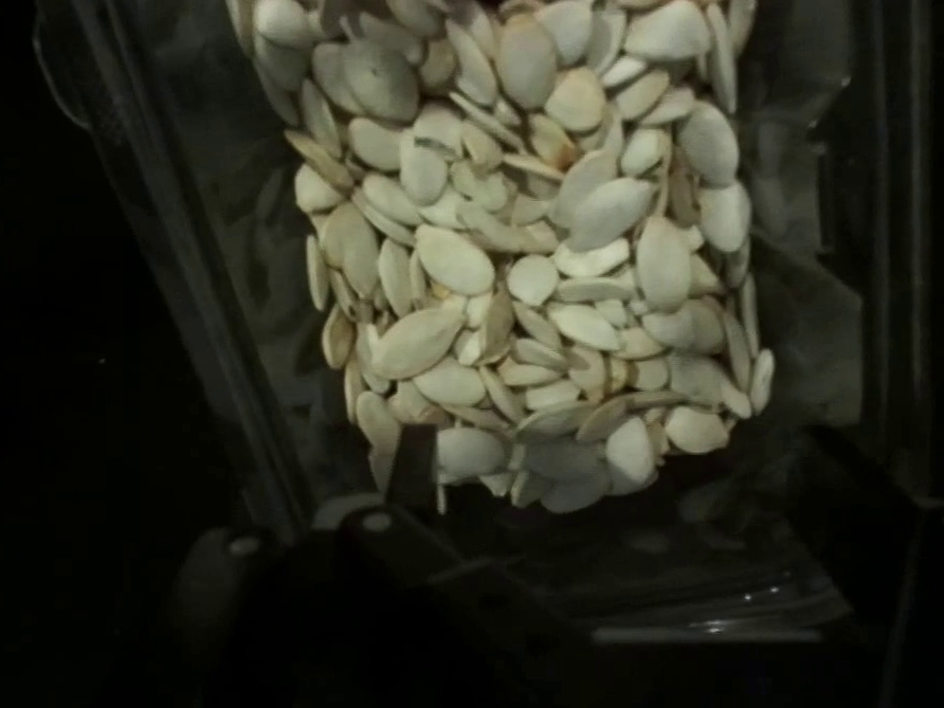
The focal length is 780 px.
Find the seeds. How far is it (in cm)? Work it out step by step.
Location: (524, 265)
Edges: (306, 261), (748, 238)
Size in the image = √((748 − 306)² + (261 − 238)²) = 443 px
Real size ≈ 10.4 cm
Depth = focal length × real size ÷ size in the image = 780 × 10.4 ÷ 443 = 18.3 cm
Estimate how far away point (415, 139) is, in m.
0.177
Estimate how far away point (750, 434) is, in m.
0.209
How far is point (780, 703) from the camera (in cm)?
8.6
